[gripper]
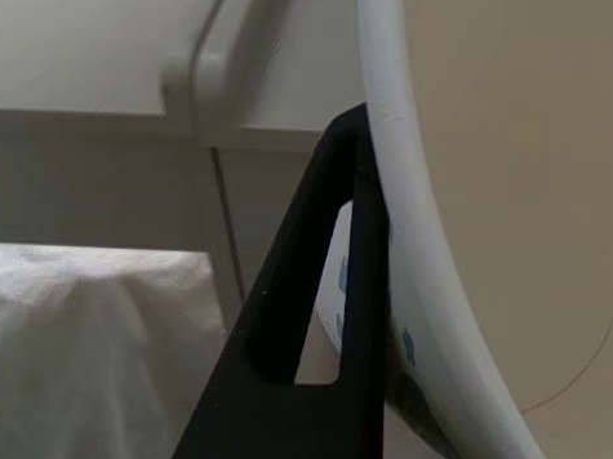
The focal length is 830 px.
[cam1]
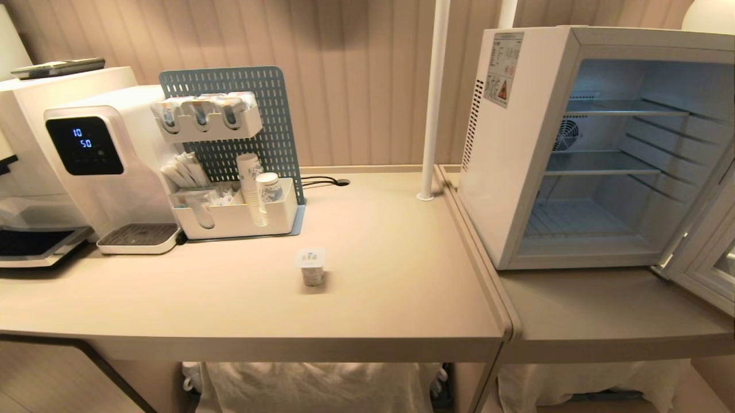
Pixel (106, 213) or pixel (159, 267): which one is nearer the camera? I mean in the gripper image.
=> Going with pixel (106, 213).
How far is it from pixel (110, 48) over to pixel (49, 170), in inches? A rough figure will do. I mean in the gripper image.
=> Roughly 3in in a straight line.
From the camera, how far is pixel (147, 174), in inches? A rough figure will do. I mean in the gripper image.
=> The depth is 17in.
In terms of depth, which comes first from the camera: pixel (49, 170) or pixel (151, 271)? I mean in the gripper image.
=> Should be pixel (49, 170).
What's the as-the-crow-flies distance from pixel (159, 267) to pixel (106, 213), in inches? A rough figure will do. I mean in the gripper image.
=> Just about 10in.
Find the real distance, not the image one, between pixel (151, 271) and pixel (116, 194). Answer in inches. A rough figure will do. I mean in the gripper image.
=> They're about 11in apart.
